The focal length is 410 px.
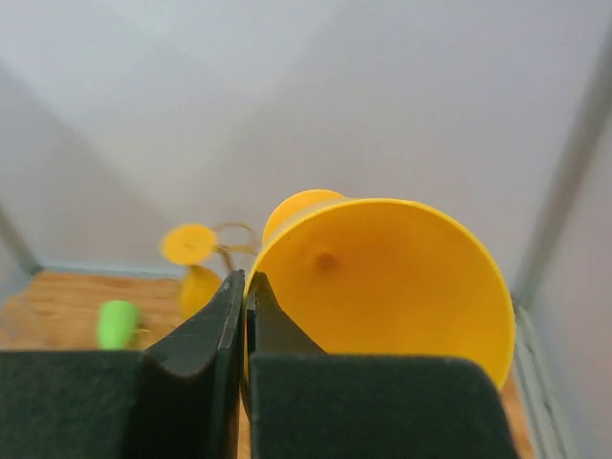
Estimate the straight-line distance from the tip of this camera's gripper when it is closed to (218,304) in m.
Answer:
0.04

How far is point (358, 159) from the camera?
28.73 inches

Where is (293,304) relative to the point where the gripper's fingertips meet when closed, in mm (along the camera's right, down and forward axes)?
(15, 15, 37)

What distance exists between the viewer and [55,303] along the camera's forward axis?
933 millimetres

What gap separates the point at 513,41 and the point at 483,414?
668 mm

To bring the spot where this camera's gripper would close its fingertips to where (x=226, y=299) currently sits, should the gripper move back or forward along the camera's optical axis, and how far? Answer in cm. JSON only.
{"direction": "back", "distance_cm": 3.7}

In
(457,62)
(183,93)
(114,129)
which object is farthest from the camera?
(114,129)

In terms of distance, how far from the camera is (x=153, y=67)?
25.93 inches

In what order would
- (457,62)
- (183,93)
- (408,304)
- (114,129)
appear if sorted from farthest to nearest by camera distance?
(114,129) → (183,93) → (457,62) → (408,304)

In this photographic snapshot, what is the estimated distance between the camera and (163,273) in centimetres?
99.4

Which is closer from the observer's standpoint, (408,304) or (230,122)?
(408,304)

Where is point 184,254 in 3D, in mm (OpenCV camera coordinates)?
(-164, 34, 538)

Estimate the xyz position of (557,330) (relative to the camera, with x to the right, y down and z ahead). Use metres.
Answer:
(0.434, 0.175, 0.756)

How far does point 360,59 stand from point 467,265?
1.769 ft

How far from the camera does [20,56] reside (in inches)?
26.32

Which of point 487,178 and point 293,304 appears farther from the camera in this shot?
point 487,178

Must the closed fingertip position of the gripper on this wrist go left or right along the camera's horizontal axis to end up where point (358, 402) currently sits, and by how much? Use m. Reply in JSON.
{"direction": "right", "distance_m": 0.025}

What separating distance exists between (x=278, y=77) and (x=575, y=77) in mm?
420

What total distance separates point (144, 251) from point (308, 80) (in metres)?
0.58

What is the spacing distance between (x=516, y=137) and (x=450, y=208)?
6.44 inches

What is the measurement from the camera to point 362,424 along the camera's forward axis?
31 millimetres

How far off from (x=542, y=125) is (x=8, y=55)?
35.23 inches

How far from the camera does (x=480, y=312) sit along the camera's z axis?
0.15 m

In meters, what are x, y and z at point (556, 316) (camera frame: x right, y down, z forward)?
(0.434, 0.153, 0.762)

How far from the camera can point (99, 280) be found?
38.67 inches

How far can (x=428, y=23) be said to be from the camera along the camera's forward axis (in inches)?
22.81

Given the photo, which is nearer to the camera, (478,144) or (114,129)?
(478,144)
